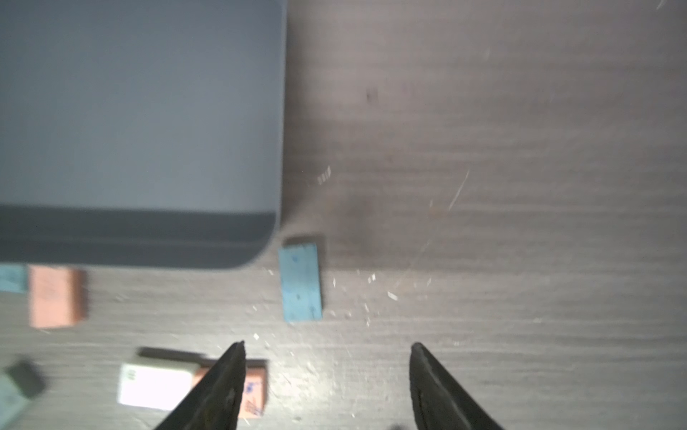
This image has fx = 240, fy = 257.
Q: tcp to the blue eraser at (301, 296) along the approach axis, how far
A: Roughly 5.9 centimeters
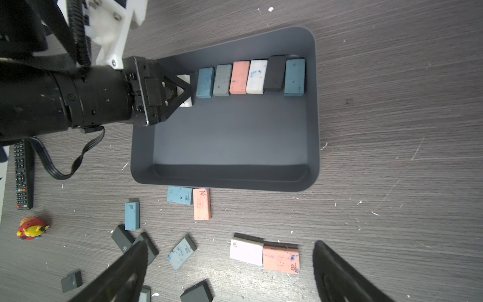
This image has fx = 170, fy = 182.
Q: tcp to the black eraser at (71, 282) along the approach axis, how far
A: Roughly 12.0 centimeters
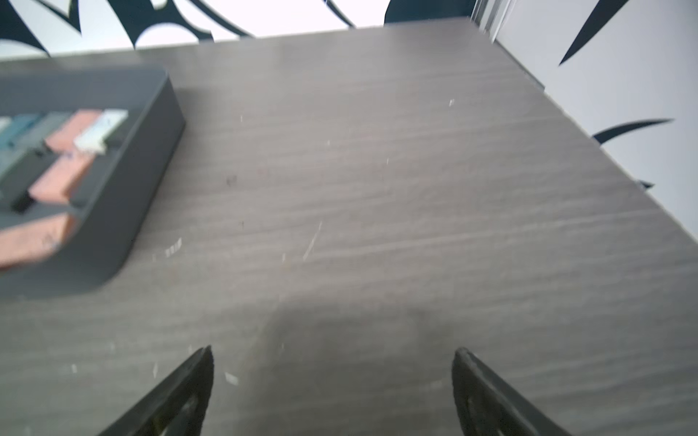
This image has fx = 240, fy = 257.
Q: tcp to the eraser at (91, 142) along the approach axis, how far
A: Roughly 15.2 centimeters
